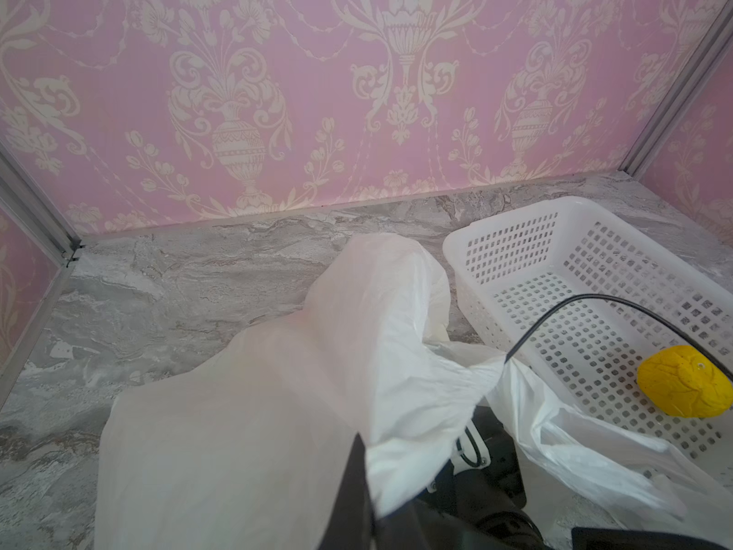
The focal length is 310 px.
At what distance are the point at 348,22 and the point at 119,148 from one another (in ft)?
1.275

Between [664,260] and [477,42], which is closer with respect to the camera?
[664,260]

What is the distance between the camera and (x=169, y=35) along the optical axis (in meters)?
0.403

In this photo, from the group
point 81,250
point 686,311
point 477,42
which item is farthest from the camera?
point 81,250

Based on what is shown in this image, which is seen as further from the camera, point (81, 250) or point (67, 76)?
point (81, 250)

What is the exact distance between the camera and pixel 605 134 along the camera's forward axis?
0.666 metres

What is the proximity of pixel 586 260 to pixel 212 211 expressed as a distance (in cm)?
63.9

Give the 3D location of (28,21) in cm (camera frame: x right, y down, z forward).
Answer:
(-39.8, -28.0, 36.8)

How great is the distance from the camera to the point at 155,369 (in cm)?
38.5

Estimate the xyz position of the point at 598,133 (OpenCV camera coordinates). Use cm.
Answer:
(50.9, -29.1, 65.9)

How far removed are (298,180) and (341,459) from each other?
521 mm

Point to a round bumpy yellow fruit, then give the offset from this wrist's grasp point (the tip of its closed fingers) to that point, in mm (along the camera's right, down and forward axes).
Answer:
(684, 380), offset (329, 53, 219)

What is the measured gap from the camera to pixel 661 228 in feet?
1.892

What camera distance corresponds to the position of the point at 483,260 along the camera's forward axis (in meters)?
0.436

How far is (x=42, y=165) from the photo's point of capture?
474 millimetres

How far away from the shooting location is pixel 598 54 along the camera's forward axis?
539mm

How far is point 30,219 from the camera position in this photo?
0.493 meters

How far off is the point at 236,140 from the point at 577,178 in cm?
71.5
